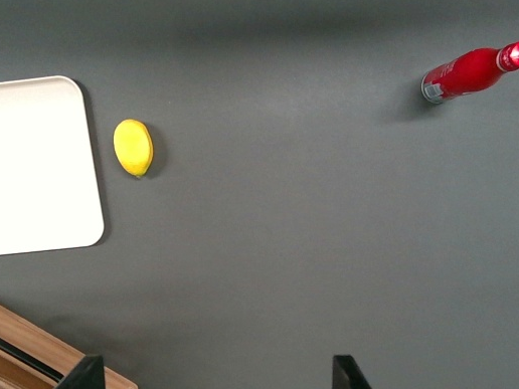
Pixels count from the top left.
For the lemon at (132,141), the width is 5.4 cm.
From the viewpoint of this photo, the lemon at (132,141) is 57.3 cm away.
